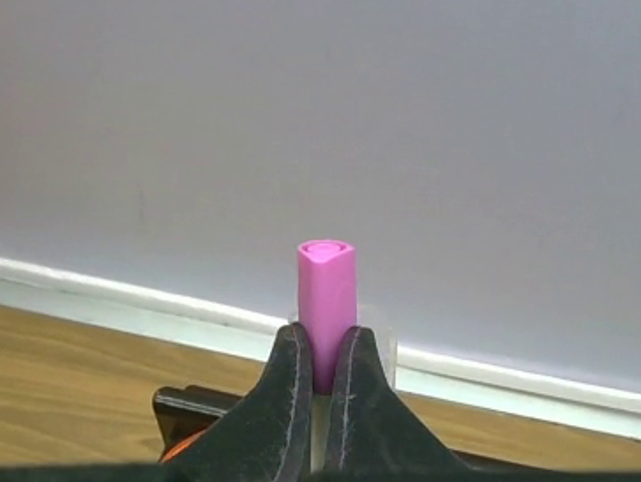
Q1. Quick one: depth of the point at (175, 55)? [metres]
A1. Somewhere near 0.346 m.

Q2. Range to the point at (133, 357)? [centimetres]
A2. Maybe 40.5 cm.

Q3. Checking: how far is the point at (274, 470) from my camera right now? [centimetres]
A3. About 7.7 cm.

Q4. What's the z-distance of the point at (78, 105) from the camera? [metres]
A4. About 0.381 m.

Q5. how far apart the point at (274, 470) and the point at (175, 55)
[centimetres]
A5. The distance is about 30.1 cm.

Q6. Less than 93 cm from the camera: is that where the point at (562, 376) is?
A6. Yes

